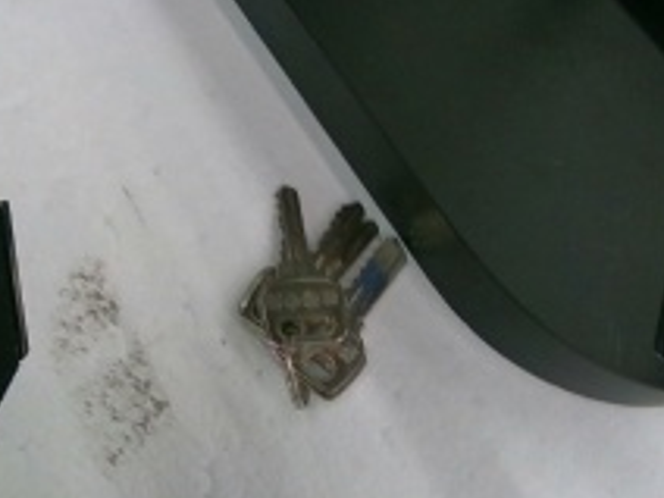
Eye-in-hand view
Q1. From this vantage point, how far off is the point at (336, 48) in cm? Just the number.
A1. 22.8

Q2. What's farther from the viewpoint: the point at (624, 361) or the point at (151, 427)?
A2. point at (624, 361)

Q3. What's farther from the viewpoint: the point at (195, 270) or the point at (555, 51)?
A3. point at (555, 51)

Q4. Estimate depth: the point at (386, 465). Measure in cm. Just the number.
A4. 19.4

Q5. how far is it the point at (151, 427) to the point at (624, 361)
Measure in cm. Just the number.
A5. 14.2

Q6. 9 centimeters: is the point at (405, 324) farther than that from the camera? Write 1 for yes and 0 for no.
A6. 1

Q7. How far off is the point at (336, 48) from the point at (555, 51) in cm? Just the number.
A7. 8.2

